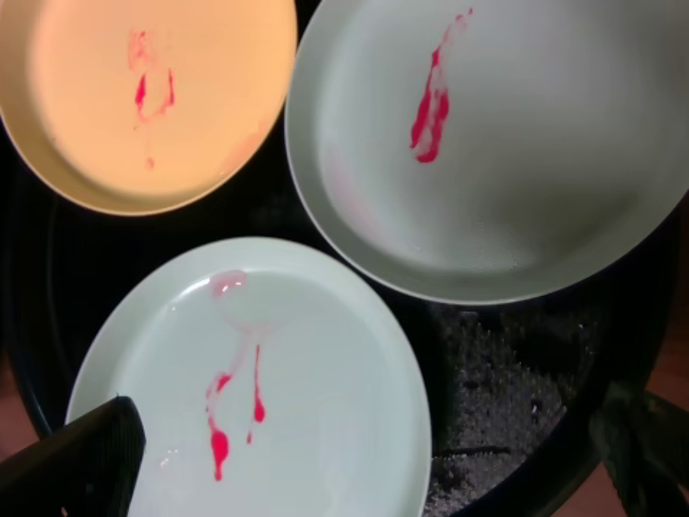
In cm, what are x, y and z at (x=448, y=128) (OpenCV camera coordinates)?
(4.9, -6.1, 21.7)

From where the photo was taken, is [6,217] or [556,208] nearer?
[556,208]

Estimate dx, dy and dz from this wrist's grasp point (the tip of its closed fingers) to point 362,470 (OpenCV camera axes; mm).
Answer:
(6, 61, 115)

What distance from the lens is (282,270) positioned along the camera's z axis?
0.236m

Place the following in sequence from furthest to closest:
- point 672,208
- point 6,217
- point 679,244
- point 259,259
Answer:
1. point 6,217
2. point 259,259
3. point 679,244
4. point 672,208

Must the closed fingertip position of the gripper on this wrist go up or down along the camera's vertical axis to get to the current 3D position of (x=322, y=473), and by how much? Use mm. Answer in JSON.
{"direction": "down", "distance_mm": 65}

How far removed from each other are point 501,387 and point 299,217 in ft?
0.427

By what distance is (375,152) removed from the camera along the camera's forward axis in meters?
0.229

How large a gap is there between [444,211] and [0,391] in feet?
0.961

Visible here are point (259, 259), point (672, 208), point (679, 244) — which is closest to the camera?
point (672, 208)

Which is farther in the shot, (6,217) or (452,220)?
(6,217)

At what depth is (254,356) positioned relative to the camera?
23.6 cm

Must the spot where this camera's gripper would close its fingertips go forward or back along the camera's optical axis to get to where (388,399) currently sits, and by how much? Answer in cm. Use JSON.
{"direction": "forward", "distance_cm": 11.5}

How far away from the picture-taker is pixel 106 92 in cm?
26.9

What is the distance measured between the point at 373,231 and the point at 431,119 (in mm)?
60

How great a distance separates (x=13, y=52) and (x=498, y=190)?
281 mm

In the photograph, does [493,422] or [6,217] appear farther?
[6,217]

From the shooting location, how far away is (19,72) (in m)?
0.271

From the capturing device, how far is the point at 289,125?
0.751ft

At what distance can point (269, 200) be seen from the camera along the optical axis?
0.832 ft

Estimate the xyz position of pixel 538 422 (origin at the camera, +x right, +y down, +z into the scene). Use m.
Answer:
(0.086, 0.072, 0.202)

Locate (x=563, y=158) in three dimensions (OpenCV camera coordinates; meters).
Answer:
(0.095, -0.043, 0.199)

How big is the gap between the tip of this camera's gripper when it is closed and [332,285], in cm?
13.3

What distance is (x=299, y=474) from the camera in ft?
0.716

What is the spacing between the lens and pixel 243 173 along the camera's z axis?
0.259 meters

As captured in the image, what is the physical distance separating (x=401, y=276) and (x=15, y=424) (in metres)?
0.258

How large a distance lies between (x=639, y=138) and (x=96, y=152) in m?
0.276
